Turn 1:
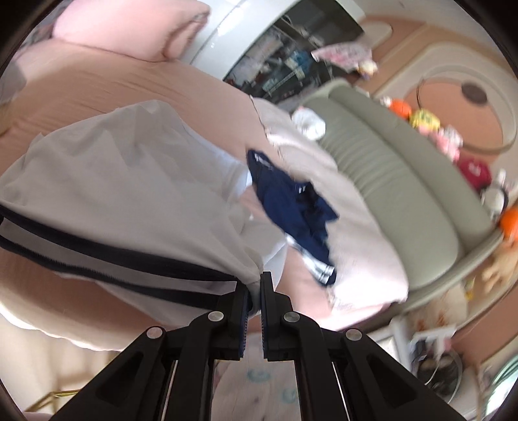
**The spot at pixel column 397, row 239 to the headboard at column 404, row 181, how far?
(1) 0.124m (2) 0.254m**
(2)

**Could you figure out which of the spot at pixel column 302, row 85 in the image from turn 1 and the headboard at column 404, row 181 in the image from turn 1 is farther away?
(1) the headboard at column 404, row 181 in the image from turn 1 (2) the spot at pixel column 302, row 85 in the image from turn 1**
(2)

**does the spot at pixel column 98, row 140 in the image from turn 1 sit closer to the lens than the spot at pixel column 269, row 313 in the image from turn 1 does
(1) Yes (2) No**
(2)

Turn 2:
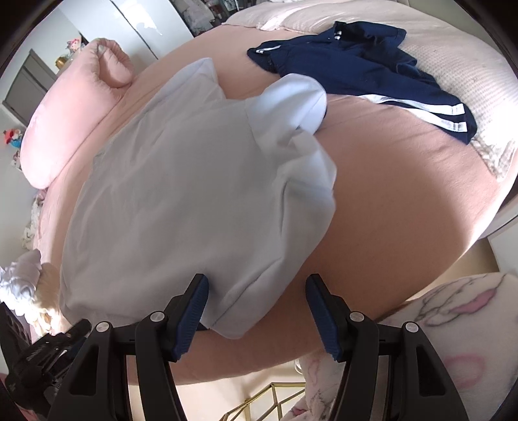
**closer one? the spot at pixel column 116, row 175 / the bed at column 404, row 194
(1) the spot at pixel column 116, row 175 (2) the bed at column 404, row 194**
(2)

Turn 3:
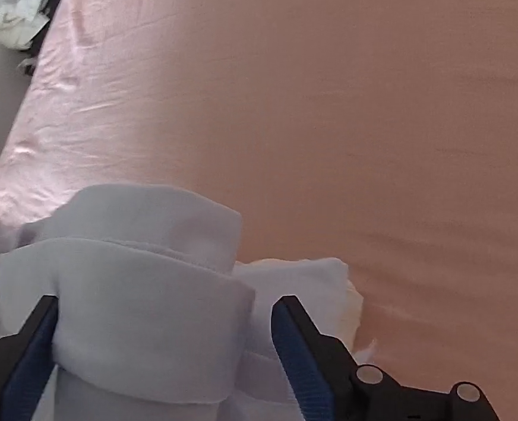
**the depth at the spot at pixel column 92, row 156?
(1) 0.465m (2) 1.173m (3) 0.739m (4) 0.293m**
(1)

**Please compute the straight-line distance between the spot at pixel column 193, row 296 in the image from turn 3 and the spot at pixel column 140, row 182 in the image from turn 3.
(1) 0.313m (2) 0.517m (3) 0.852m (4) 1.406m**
(1)

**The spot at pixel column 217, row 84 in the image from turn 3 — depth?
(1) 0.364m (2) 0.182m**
(1)

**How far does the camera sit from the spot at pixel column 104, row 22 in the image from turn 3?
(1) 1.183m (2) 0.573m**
(2)

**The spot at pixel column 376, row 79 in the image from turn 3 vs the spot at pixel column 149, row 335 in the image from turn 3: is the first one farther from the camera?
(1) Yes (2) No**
(1)

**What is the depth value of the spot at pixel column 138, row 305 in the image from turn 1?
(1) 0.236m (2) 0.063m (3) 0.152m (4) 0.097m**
(3)

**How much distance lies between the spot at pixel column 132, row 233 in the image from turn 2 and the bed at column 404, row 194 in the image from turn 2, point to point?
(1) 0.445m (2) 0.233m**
(2)

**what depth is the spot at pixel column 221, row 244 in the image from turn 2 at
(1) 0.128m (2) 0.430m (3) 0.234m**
(1)

